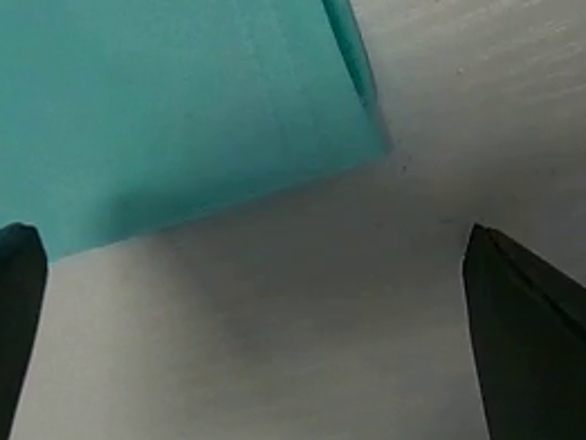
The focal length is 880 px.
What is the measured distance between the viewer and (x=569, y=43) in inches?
5.19

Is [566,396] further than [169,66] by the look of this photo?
No

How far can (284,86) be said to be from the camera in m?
0.15

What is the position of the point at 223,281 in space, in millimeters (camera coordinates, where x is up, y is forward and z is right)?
(-12, 170, -13)

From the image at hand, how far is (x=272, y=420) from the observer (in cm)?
18.0

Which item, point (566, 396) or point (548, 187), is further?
point (548, 187)

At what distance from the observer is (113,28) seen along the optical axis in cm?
15.4

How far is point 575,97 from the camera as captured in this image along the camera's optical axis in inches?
5.31

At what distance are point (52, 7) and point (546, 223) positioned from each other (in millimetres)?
94

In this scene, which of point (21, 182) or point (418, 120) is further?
point (21, 182)

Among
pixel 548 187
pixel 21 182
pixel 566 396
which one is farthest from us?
pixel 21 182

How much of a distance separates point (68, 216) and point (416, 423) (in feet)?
0.26

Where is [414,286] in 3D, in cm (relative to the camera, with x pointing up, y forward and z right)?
(-1.2, 15.8, 2.1)

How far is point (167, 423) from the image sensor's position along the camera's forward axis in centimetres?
19.0

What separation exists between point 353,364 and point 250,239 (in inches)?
1.22

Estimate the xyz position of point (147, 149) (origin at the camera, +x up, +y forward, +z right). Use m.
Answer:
(0.013, 0.162, -0.027)

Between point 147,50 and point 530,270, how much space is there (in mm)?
76

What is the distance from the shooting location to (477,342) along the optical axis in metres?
0.15

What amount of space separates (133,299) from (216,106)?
0.05 metres

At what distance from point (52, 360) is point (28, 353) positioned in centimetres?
5.0

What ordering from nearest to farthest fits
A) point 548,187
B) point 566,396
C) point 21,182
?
point 566,396 → point 548,187 → point 21,182

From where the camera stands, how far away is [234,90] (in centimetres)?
15.2

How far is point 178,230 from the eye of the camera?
0.17 meters
